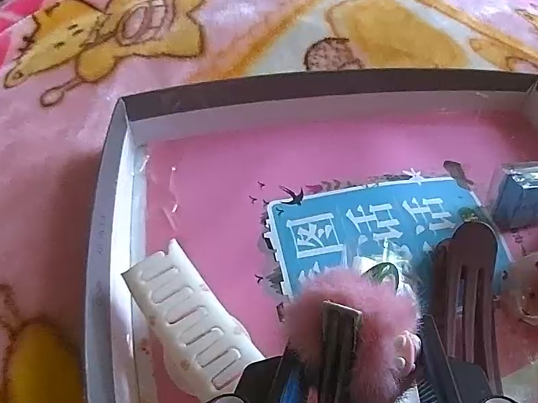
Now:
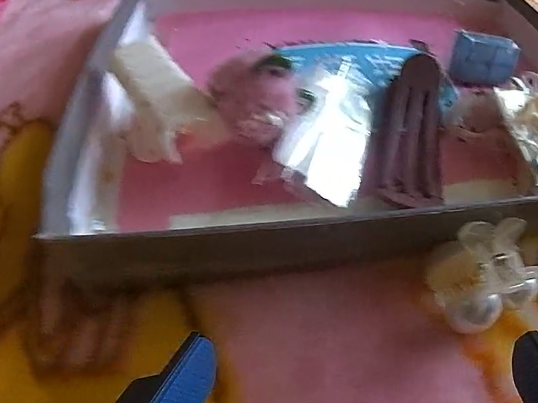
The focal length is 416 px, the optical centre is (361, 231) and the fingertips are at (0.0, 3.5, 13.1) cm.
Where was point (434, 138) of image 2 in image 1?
[491, 324]
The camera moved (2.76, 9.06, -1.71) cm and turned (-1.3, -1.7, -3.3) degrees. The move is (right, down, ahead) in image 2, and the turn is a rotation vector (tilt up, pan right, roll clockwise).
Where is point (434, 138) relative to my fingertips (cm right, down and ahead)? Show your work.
Same point in image 1: (491, 324)
Lens distortion: small
Corrected for the turn = (491, 324) rotated by (1.3, 1.7, 3.3) degrees = (499, 323)
Shift in y = 323 - 138 = 185 px
Pixels from centre = 323 - 231 = 92 px
Depth = (focal length × move down - pixels from centre × move ahead) / shift = (416 × 9.06 - 92 × (-1.71)) / 185 = (3768.96 - (-157.32)) / 185 = 3926.28 / 185 = 21.2 cm
Right of the camera ≈ 3.9 cm
Down from the camera ≈ -4.9 cm
From the fingertips = (right, down, depth) - fingertips = (3.9, -4.9, 21.2) - (0.0, 3.5, 13.1) = (3.9, -8.4, 8.1) cm
Between the fingers? no
